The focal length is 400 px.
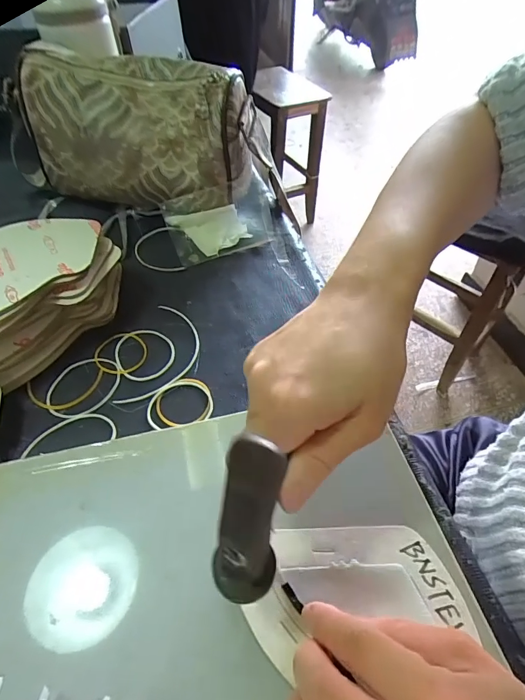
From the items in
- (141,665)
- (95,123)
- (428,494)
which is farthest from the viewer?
(95,123)

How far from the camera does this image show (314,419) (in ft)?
0.591

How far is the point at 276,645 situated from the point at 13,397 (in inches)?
10.53

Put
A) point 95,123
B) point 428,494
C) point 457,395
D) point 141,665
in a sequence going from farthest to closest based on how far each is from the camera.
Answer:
point 457,395 > point 95,123 > point 428,494 > point 141,665

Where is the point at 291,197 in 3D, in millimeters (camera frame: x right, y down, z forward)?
(118, -620, 1648)

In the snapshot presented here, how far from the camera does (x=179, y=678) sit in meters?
0.204

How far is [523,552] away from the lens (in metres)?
0.246

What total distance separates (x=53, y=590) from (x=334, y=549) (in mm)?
160

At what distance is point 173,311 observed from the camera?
1.281ft

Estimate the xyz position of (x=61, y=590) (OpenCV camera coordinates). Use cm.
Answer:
(-11.2, 13.4, 22.6)

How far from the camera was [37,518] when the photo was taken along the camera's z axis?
25.1cm

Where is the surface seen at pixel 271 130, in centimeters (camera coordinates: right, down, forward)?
(3.4, -82.7, 152.7)

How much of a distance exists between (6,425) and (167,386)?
0.409 feet

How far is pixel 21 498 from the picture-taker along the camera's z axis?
258 mm

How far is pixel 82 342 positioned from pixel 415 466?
0.296m

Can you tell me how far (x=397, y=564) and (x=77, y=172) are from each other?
473mm

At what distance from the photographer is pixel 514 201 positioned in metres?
0.271

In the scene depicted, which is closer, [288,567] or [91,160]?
[288,567]

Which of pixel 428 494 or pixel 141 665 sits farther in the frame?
pixel 428 494

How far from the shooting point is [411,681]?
15.4cm

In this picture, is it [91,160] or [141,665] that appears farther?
[91,160]

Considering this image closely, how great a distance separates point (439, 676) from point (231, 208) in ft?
1.386

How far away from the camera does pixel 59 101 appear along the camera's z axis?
404 millimetres
